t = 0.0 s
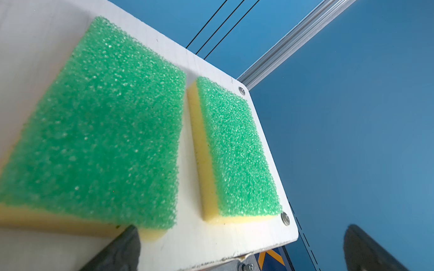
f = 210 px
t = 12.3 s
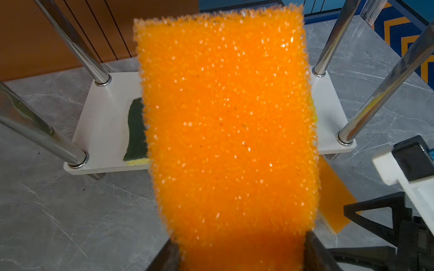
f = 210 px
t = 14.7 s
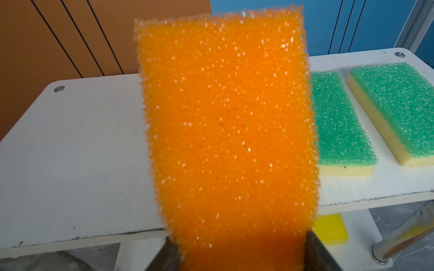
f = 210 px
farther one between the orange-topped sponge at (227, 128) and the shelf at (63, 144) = The shelf
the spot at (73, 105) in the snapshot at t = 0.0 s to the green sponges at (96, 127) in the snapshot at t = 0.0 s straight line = 0.013 m
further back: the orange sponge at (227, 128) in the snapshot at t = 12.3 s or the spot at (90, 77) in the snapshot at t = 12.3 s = The spot at (90, 77) in the snapshot at t = 12.3 s
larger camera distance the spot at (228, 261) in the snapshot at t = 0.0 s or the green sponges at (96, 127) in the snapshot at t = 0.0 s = The spot at (228, 261) in the snapshot at t = 0.0 s
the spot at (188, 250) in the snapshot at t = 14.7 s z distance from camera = 0.084 m
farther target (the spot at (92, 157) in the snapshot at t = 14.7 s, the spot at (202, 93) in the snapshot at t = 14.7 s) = The spot at (92, 157) in the snapshot at t = 14.7 s
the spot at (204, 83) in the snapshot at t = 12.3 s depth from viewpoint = 0.081 m
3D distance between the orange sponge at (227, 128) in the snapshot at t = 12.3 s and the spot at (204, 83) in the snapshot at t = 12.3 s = 0.018 m
